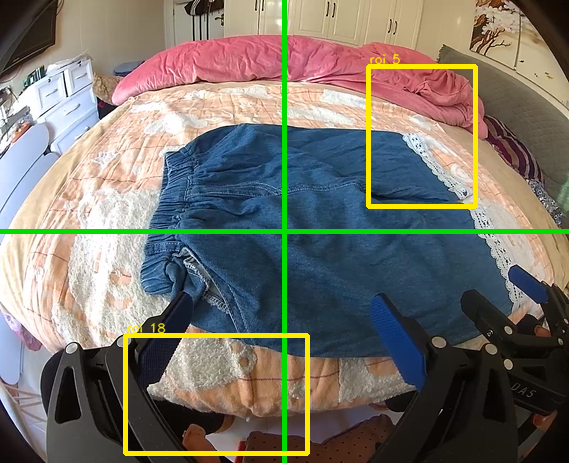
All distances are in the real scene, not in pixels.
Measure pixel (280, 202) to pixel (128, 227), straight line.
approx. 17.2 cm

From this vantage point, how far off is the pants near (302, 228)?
approx. 20.1 cm

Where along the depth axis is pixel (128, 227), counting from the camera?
approx. 20.0 cm

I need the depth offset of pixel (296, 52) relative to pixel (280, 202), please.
approx. 39.7 cm

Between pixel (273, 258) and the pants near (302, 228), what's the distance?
approx. 4.5 cm

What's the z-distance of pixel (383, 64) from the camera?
approx. 65.1 cm

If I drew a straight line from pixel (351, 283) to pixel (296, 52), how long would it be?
approx. 85.3 cm

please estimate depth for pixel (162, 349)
approx. 7.0 cm

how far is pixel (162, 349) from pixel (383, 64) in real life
approx. 108.8 cm

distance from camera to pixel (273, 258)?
approx. 17.4 cm

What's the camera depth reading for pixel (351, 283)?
approx. 17.5 cm

